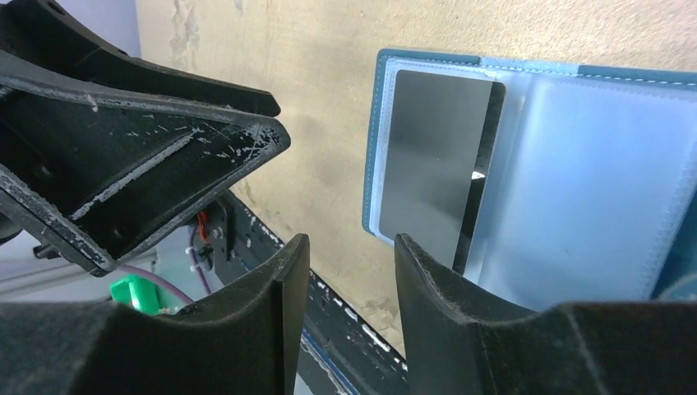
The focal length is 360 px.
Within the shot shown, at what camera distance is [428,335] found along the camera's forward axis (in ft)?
0.266

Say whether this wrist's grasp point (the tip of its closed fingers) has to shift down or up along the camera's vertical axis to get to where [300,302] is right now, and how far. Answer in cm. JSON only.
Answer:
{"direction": "down", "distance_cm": 1.9}

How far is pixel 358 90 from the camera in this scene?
8.03 inches

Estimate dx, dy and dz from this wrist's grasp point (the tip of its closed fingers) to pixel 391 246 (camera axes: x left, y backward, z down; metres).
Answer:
(-0.023, -0.059, 0.010)

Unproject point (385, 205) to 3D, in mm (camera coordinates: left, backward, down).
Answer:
(-17, -196, 1)

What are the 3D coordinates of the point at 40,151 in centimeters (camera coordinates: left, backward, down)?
(10.7, -12.0, -1.8)

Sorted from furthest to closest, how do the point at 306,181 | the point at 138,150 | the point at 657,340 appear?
the point at 306,181
the point at 138,150
the point at 657,340

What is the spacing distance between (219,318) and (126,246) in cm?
9.5

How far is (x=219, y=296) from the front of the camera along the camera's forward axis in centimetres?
8.3

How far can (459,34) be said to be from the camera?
0.497 feet

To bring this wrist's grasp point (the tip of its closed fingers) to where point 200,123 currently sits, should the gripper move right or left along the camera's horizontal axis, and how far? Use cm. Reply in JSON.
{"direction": "left", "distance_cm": 5.6}

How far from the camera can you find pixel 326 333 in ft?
0.926

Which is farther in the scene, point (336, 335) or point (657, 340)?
point (336, 335)

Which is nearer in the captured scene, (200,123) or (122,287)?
(200,123)

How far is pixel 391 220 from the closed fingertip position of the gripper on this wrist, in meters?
0.049

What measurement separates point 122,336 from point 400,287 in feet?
0.335

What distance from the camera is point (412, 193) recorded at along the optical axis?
7.05 inches

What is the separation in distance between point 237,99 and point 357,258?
0.401 feet

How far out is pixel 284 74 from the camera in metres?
0.257

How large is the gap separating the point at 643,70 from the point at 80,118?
0.596 ft

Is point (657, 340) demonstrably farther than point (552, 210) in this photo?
No

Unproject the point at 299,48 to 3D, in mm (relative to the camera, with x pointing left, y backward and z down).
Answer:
(37, -237, -103)

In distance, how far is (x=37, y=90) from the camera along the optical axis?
0.106 m

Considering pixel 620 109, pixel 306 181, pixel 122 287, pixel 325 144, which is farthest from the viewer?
pixel 122 287

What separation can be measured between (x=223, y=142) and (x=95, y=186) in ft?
0.156

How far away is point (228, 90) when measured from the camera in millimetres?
189

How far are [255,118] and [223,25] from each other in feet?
0.757
